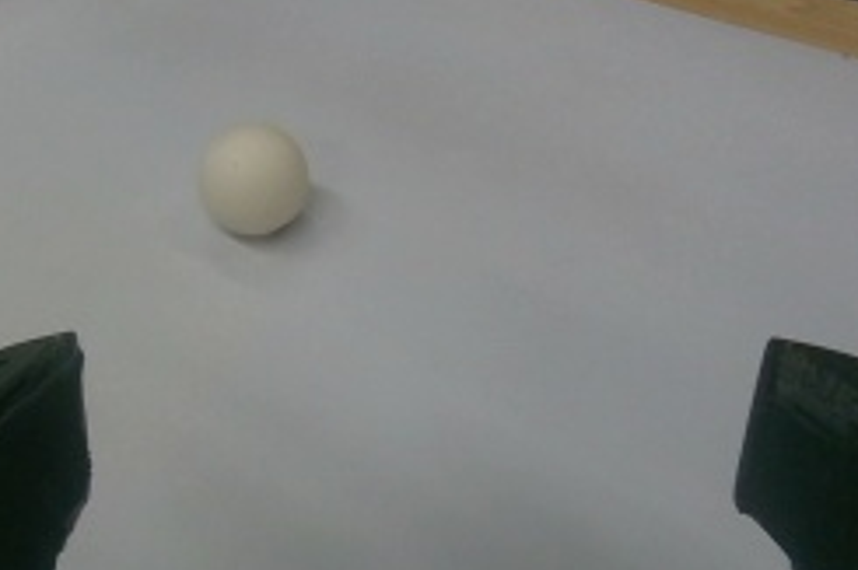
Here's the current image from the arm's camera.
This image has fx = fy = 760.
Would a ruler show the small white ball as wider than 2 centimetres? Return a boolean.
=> True
